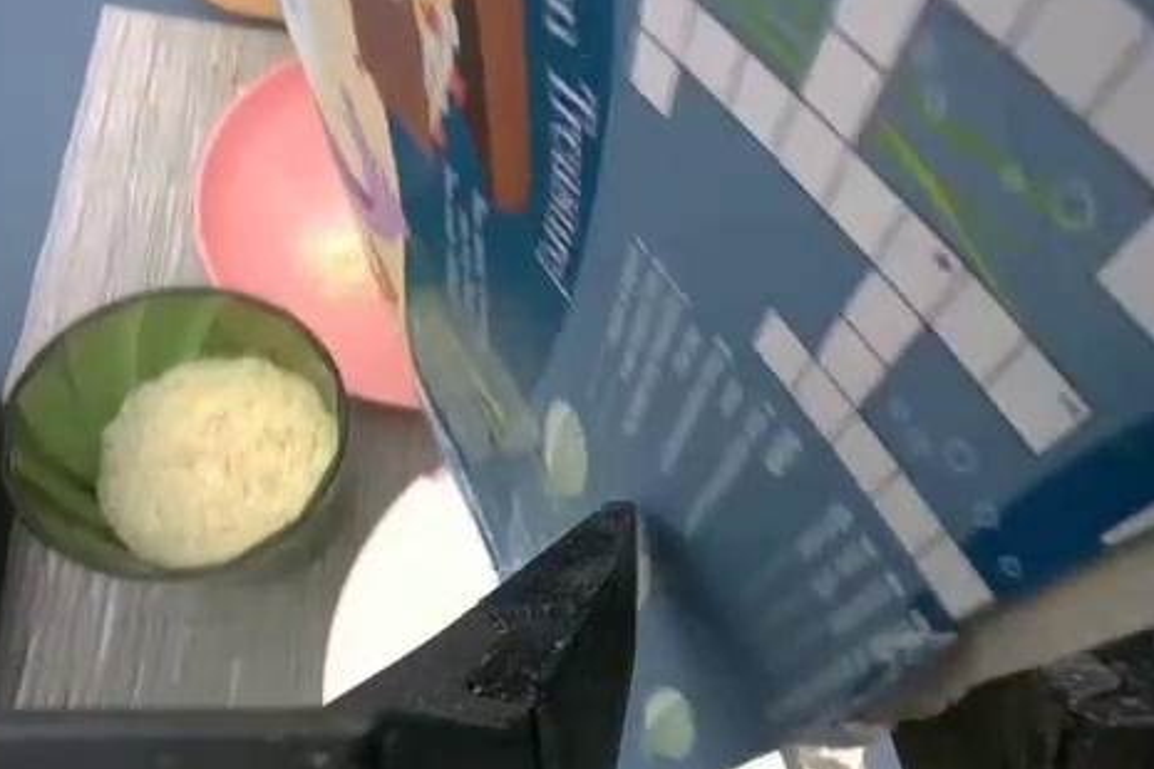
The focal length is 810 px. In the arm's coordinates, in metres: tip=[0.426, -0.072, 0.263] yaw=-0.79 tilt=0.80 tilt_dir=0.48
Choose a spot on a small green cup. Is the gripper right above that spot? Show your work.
Small green cup: pixel (179, 442)
Where the gripper would land: (538, 666)
Gap right in the image ≈ -0.128 m
Gap up in the image ≈ 0.062 m
Image right, in the arm's axes = (cos(yaw), sin(yaw)) = (cos(-0.79), sin(-0.79)) = (0.704, -0.710)
Image up, in the arm's axes = (-sin(yaw), cos(yaw)) = (0.710, 0.704)
Move = gap right × image right + gap up × image up = -0.128 × (0.704, -0.710) + 0.062 × (0.710, 0.704) = (-0.046, 0.135) m
Goal = tip + move = (0.426, -0.072) + (-0.046, 0.135) = (0.380, 0.063) m
Distance to move = √((-0.046)² + 0.135²) = 0.143 m
Lined up (within 0.02 m)? 0.143 ≥ 0.02, so no
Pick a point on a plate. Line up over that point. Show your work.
Plate: pixel (281, 219)
Where the gripper would land: (538, 666)
Gap right in the image ≈ -0.129 m
Gap up in the image ≈ 0.188 m
Image right, in the arm's axes = (cos(yaw), sin(yaw)) = (cos(-0.79), sin(-0.79)) = (0.704, -0.710)
Image up, in the arm's axes = (-sin(yaw), cos(yaw)) = (0.710, 0.704)
Move = gap right × image right + gap up × image up = -0.129 × (0.704, -0.710) + 0.188 × (0.710, 0.704) = (0.043, 0.224) m
Goal = tip + move = (0.426, -0.072) + (0.043, 0.224) = (0.469, 0.152) m
Distance to move = √(0.043² + 0.224²) = 0.228 m
Lined up before the move (within 0.02 m)? 0.228 ≥ 0.02, so no
